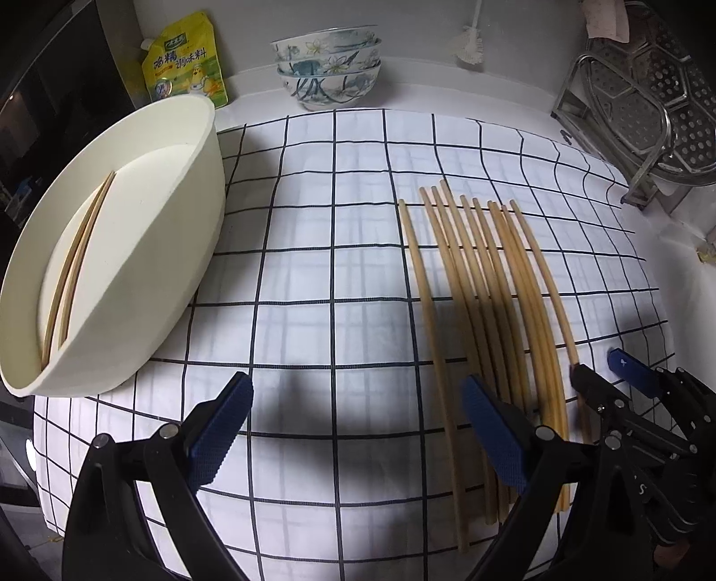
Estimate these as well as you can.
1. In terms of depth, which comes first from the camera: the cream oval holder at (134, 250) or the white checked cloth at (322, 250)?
It's the cream oval holder.
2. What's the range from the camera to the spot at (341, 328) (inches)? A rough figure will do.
Estimated at 6 inches.
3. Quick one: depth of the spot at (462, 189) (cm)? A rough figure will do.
Close to 21 centimeters.
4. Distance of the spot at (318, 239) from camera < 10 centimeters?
no
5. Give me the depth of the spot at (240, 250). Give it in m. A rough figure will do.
It's roughly 0.18 meters from the lens.
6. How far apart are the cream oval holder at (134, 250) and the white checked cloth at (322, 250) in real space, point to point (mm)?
My estimate is 117 millimeters.
